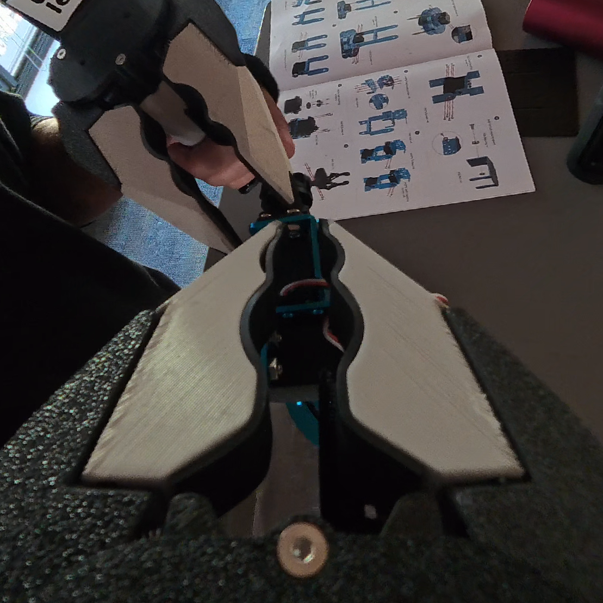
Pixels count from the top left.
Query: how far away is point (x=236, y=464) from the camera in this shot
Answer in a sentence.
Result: Point (x=236, y=464) lies at roughly 7.2 cm from the camera.
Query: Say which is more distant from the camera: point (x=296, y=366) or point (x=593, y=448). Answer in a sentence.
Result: Seen from the camera, of point (x=296, y=366) and point (x=593, y=448) the further one is point (x=296, y=366).
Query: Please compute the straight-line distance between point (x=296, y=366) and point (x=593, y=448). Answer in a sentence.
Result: Going straight from point (x=296, y=366) to point (x=593, y=448) covers 8.7 cm.
